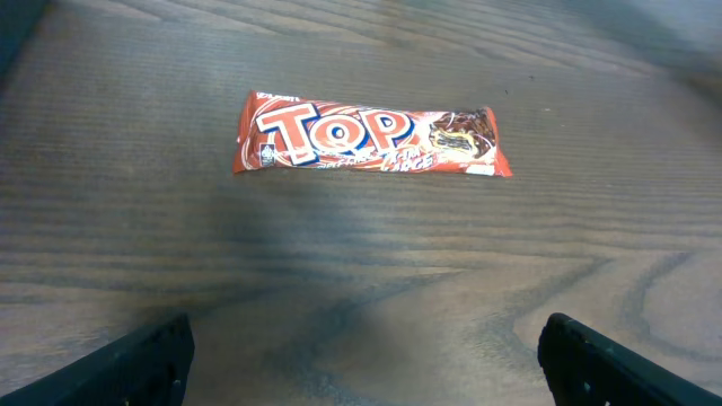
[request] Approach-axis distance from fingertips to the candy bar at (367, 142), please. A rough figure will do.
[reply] About 0.14 meters
